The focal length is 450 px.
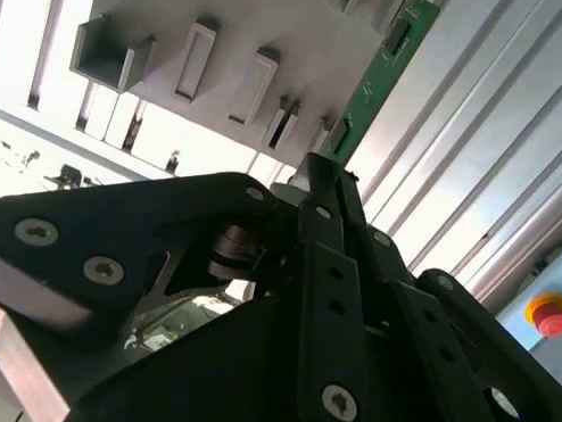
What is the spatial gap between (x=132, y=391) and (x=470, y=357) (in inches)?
3.13

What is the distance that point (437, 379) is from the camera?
0.077 m

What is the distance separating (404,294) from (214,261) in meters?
0.046

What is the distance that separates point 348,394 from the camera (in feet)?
0.223

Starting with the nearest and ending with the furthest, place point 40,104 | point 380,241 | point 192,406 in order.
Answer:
point 192,406 < point 380,241 < point 40,104

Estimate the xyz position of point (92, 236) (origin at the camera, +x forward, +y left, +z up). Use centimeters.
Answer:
(8.1, 3.3, -0.4)

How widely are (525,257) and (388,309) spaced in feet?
1.219

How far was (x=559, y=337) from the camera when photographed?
0.417m

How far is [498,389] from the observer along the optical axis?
0.100 metres

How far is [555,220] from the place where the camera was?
38.9 centimetres

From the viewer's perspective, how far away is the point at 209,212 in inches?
4.01

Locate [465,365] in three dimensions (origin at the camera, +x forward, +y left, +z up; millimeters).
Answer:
(85, -35, -30)

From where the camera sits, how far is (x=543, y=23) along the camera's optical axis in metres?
0.308

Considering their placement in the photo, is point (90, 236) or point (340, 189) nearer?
point (90, 236)

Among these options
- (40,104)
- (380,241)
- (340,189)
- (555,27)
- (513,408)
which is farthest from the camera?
(40,104)

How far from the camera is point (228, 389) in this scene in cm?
6.9

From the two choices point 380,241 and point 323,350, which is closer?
point 323,350

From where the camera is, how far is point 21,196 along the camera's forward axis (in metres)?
0.081

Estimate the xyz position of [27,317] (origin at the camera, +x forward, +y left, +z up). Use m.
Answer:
(0.072, 0.040, -0.017)

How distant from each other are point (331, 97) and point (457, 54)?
97 millimetres

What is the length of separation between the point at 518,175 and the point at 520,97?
0.224ft

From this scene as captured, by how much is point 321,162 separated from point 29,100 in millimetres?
310

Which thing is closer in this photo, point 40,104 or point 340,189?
point 340,189
